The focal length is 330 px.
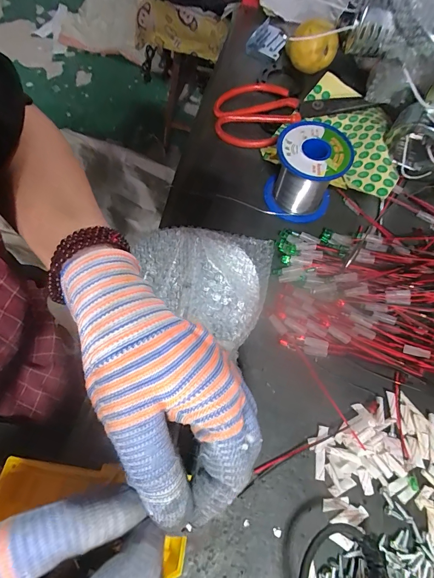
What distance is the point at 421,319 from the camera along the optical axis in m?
0.279

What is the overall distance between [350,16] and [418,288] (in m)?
0.293

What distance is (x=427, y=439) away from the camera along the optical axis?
249 mm

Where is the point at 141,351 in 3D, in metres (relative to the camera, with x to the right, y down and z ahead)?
(-0.034, 0.028, 0.148)

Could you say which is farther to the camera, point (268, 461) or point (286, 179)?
point (286, 179)

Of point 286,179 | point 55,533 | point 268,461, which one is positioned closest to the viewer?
point 55,533

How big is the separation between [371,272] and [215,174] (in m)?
0.182

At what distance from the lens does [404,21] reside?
31.3 centimetres

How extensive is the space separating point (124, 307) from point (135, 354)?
0.024 m

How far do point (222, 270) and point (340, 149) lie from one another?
0.480 feet

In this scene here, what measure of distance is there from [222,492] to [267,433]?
0.104 metres

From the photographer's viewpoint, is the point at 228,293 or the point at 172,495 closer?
the point at 172,495

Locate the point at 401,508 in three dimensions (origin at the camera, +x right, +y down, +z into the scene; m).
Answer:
(0.130, 0.154, 0.232)

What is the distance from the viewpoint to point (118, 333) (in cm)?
15.1

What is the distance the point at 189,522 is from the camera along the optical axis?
6.10 inches

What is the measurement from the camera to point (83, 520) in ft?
0.477

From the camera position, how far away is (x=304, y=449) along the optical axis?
24.2cm

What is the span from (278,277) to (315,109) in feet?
0.697

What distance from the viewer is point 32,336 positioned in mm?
305

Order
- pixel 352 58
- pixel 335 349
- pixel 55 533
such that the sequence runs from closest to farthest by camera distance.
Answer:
pixel 55 533
pixel 335 349
pixel 352 58

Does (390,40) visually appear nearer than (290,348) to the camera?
No

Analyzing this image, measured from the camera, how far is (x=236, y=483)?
0.151 meters

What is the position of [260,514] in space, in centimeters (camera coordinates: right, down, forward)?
(2.9, 15.5, 22.6)
